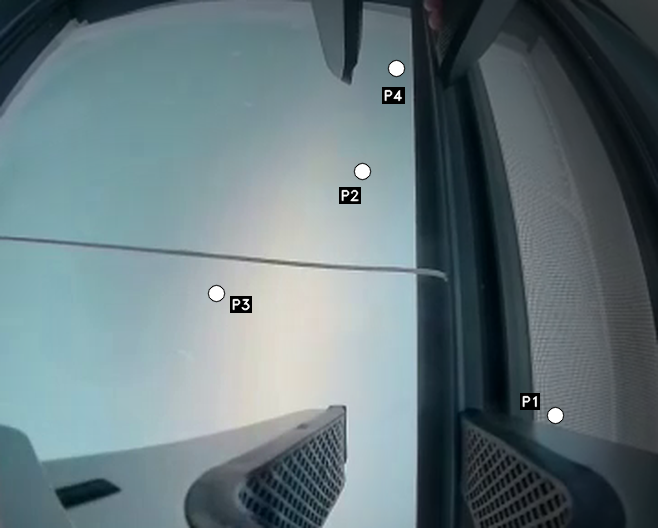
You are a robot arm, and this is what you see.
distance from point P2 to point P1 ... 24.7 cm
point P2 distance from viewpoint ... 21.3 cm
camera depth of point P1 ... 14.5 cm
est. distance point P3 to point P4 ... 28.4 cm
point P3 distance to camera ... 18.3 cm
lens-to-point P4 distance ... 26.1 cm
